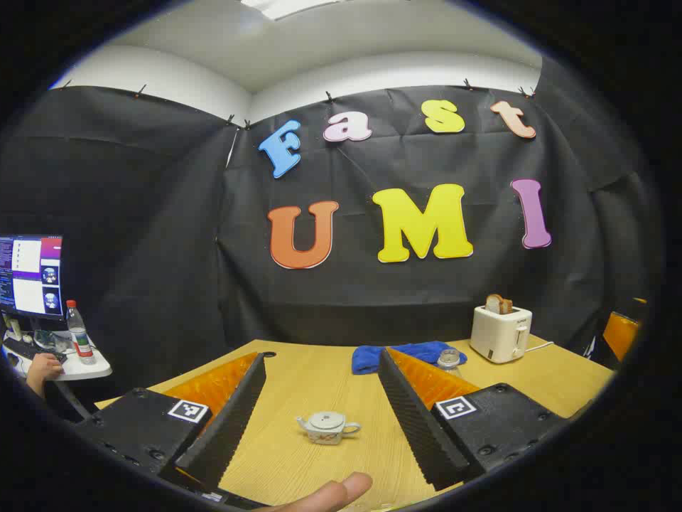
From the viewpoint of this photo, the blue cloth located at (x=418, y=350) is 57 centimetres away.
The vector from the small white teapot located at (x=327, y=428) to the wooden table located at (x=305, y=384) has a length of 26 centimetres.
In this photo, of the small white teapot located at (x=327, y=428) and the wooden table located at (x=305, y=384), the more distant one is the wooden table.
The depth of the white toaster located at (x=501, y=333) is 43 centimetres.
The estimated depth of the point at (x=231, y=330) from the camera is 86 centimetres.
